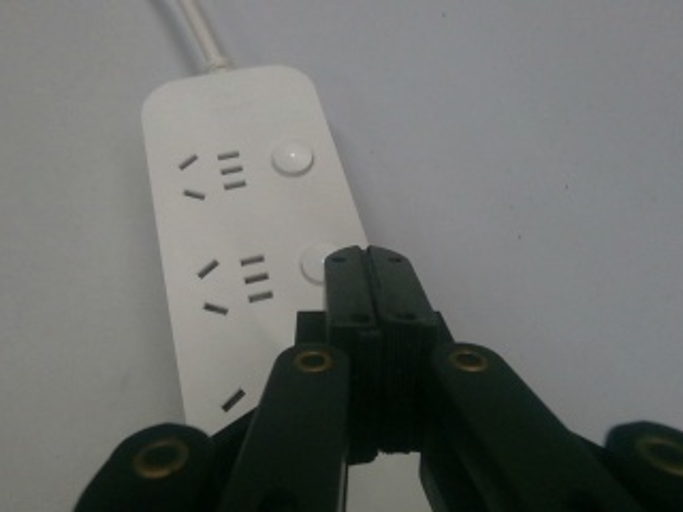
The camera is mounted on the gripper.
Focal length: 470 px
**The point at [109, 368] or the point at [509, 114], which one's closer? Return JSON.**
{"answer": "point at [109, 368]"}

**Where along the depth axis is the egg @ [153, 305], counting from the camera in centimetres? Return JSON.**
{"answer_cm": null}

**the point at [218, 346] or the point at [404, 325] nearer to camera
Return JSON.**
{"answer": "point at [404, 325]"}

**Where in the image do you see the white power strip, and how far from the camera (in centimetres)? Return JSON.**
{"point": [246, 214], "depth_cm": 15.5}

